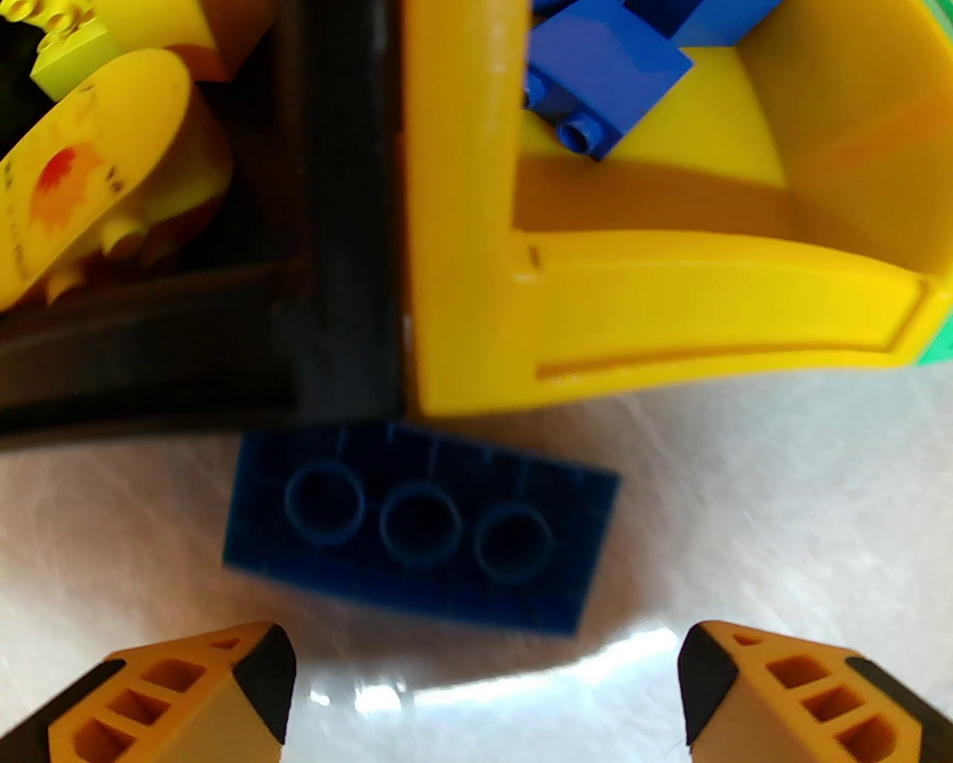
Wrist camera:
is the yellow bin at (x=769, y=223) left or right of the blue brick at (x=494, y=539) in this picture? right
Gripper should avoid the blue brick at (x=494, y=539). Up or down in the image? down
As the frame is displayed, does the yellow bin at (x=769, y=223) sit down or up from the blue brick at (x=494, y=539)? up
